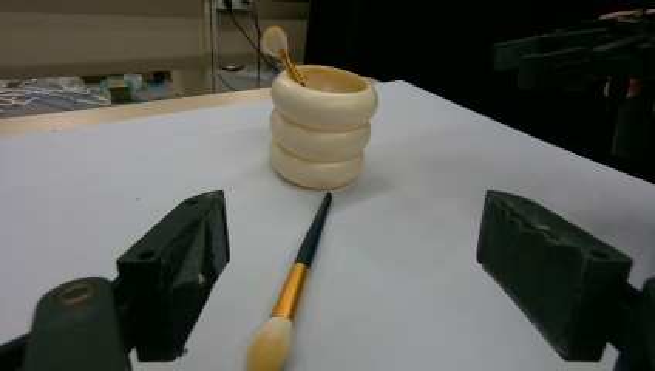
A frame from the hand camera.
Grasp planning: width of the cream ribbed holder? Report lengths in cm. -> 9 centimeters
